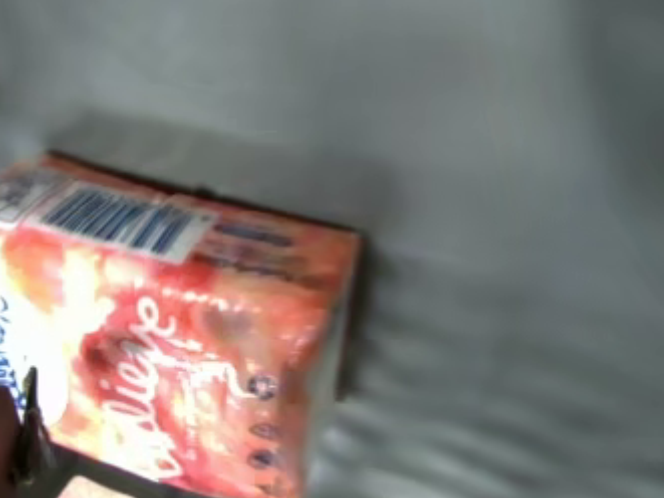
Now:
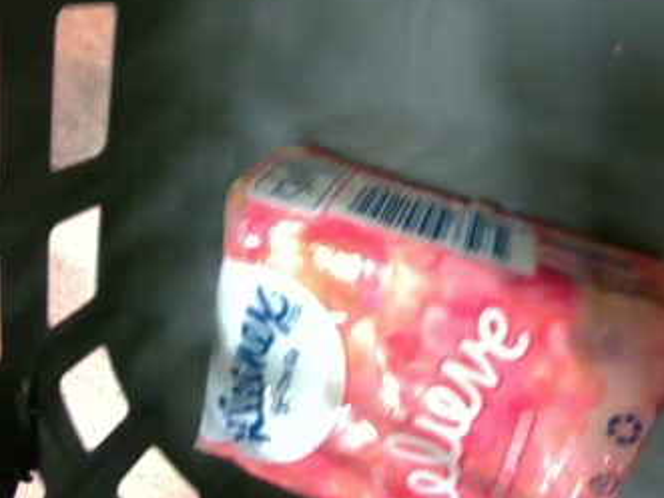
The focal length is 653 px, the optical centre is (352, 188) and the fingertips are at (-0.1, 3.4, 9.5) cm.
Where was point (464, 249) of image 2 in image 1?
[129, 247]
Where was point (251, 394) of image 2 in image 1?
[5, 375]
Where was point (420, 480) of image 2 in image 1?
[137, 435]
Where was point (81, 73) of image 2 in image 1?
out of view
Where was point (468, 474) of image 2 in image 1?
[166, 428]
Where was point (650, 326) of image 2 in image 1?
[269, 300]
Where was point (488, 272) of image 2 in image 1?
[142, 266]
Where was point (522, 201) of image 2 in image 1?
[231, 187]
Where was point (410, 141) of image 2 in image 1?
[132, 143]
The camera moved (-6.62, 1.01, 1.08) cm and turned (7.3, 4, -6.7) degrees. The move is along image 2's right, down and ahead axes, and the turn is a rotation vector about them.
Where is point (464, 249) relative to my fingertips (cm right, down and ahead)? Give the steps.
Match in image 1: (129, 247)
Lens distortion: small
Corrected for the turn = (129, 247) rotated by (-7.3, -4, 6.7) degrees = (62, 304)
Disparity in x = 62 - 464 = -402 px
Pixels from centre = 62 - 352 = -290 px
Depth = (focal length * move right - pixels from centre * move ahead) / disparity = (653 * (-6.62) - (-290) * 1.08) / (-402) = (-4322.86 - (-313.2)) / (-402) = -4009.66 / (-402) = 10.0 cm
Right of the camera = (x - centre x) * depth / focal length = (464 - 352) * 10.0 / 653 = 1.7 cm
Down from the camera = (y - centre y) * depth / focal length = (249 - 188) * 10.0 / 653 = 0.9 cm
Offset = (right, down, depth) - fingertips = (1.7, 0.9, 10.0) - (-0.1, 3.4, 9.5) = (1.8, -2.5, 0.5) cm
If I closed now, would that point be between the fingertips? no
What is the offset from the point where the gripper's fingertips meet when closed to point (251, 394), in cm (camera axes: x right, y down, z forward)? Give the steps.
Match in image 1: (5, 375)
Lens distortion: small
Corrected for the turn = (5, 375) rotated by (-7.3, -4, 6.7) degrees = (-99, 430)
Disparity in x = -99 - 251 = -350 px
Pixels from centre = -99 - 352 = -451 px
Depth = (focal length * move right - pixels from centre * move ahead) / disparity = (653 * (-6.62) - (-451) * 1.08) / (-350) = (-4322.86 - (-487.08)) / (-350) = -3835.78 / (-350) = 11.0 cm
Right of the camera = (x - centre x) * depth / focal length = (251 - 352) * 11.0 / 653 = -1.7 cm
Down from the camera = (y - centre y) * depth / focal length = (394 - 188) * 11.0 / 653 = 3.5 cm
Offset = (right, down, depth) - fingertips = (-1.7, 3.5, 11.0) - (-0.1, 3.4, 9.5) = (-1.6, 0.1, 1.5) cm
If I closed now, would that point be between the fingertips? maybe
